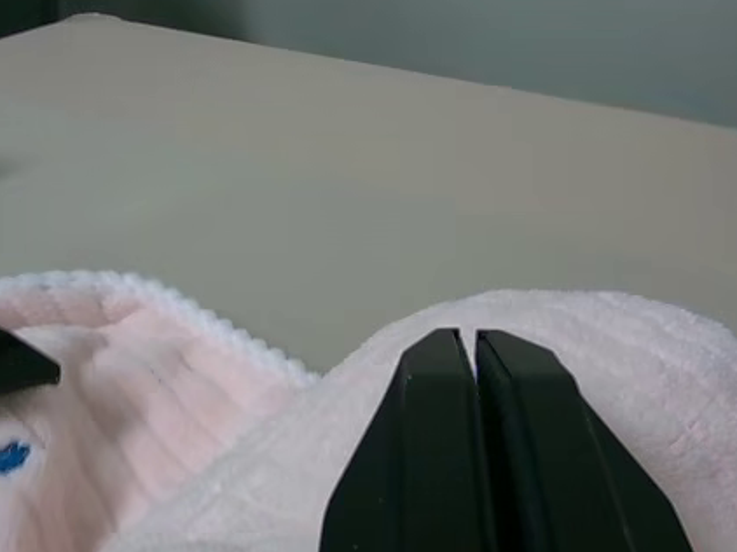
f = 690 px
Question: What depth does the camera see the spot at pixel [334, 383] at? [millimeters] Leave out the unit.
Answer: 144

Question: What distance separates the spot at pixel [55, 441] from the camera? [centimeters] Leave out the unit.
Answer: 19.4

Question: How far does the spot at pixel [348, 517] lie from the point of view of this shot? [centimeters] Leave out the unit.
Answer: 6.4

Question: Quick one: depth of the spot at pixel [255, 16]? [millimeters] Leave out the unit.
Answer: 847

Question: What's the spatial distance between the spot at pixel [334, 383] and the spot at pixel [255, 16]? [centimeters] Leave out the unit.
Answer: 79.2

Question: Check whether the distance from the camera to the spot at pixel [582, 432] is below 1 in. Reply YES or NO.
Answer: NO

